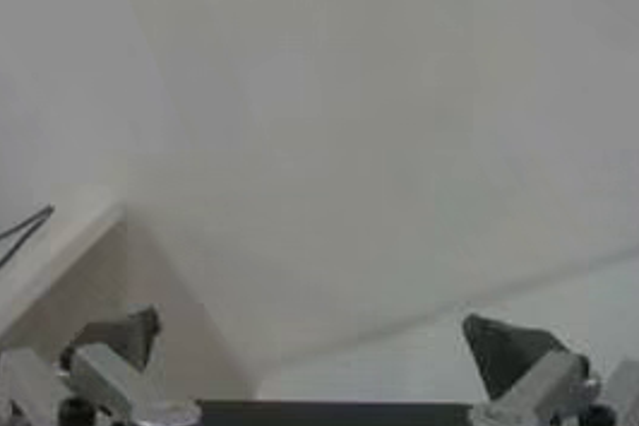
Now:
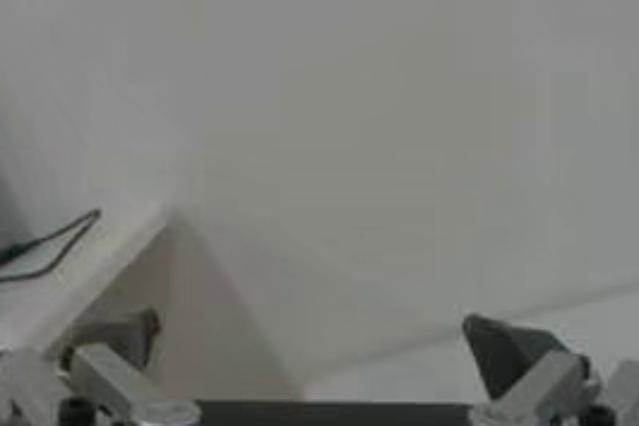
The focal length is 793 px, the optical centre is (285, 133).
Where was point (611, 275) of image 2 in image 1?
[550, 262]
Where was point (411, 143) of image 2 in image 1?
[356, 136]
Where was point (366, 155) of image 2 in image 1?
[312, 149]
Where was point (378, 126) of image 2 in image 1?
[323, 120]
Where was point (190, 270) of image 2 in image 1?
[144, 265]
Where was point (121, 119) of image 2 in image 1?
[72, 117]
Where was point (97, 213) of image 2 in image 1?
[50, 210]
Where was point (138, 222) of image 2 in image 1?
[89, 219]
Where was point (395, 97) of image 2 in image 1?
[338, 92]
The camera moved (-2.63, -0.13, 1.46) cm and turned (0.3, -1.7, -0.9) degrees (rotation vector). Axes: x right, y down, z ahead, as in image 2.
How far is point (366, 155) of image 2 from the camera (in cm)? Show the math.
Match in image 1: (312, 149)
Lens distortion: small
Without the rotation = (312, 149) rotated by (-0.3, 1.7, 0.9) degrees = (335, 154)
Disparity in x = 335 - 366 = -31 px
Pixels from centre = 335 - 285 = 50 px
Depth = (focal length * move right - pixels from centre * move ahead) / disparity = (793 * (-2.63) - 50 * 1.46) / (-31) = (-2085.59 - 73) / (-31) = -2158.59 / (-31) = 69.6 cm
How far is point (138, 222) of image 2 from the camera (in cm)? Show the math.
Match in image 1: (89, 219)
Lens distortion: small
Without the rotation = (89, 219) rotated by (-0.3, 1.7, 0.9) degrees = (112, 220)
Disparity in x = 112 - 138 = -26 px
Pixels from centre = 112 - 285 = -173 px
Depth = (focal length * move right - pixels from centre * move ahead) / disparity = (793 * (-2.63) - (-173) * 1.46) / (-26) = (-2085.59 - (-252.58)) / (-26) = -1833.01 / (-26) = 70.5 cm
